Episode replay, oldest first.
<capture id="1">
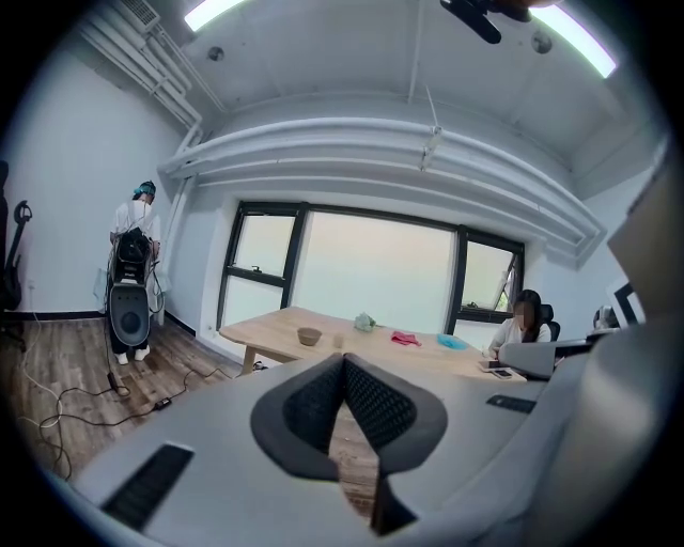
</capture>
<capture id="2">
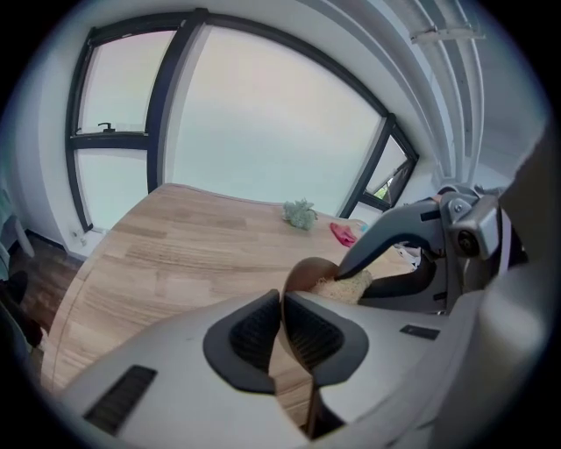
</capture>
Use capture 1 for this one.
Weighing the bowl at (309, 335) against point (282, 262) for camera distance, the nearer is the bowl at (309, 335).
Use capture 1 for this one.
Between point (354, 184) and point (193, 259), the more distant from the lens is point (193, 259).
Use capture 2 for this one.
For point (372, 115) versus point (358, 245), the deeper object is point (372, 115).
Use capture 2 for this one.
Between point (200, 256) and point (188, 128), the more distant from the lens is point (188, 128).
